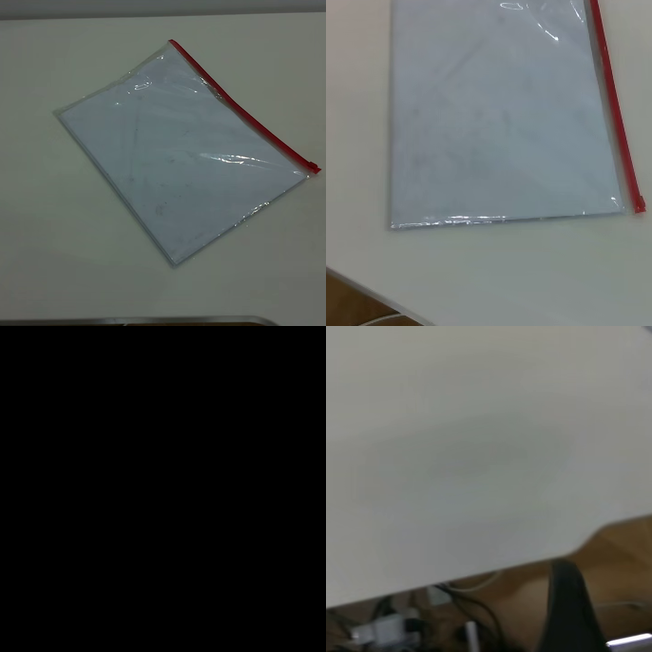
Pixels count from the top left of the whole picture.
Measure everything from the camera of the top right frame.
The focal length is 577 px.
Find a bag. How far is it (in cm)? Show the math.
Pixel: (493, 110)
Endpoints: (391, 108), (606, 108)
Size in the image = 606 − 391 = 215 px
Actual size ≈ 22.1 cm
Distance from the camera = focal length × actual size ÷ size in the image = 577 × 22.1 ÷ 215 = 59.3 cm
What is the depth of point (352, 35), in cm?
63.5
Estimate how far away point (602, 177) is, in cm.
56.3
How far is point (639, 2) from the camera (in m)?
0.690
